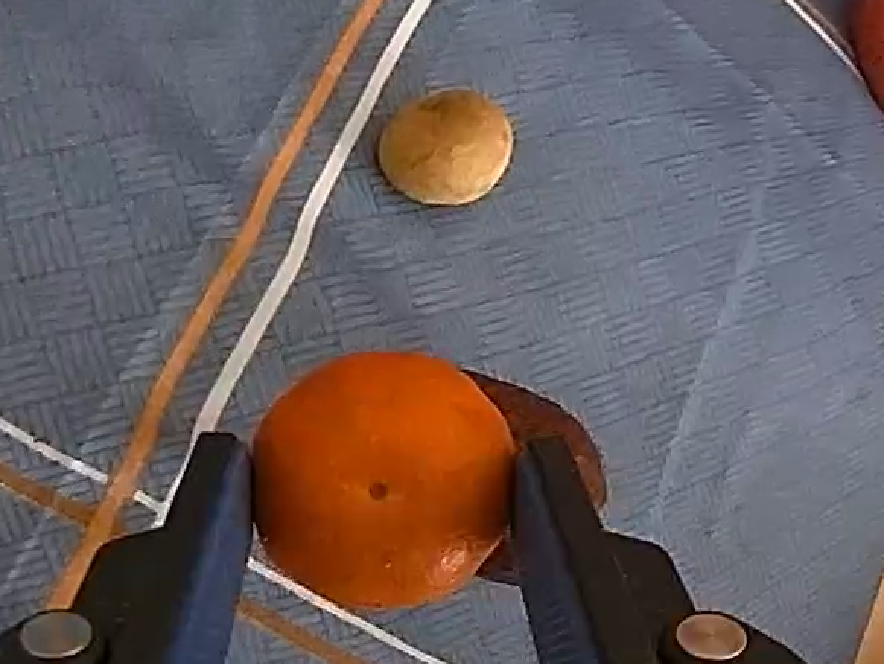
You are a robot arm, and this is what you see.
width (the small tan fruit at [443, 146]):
2.7cm
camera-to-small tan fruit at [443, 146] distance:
18.3cm
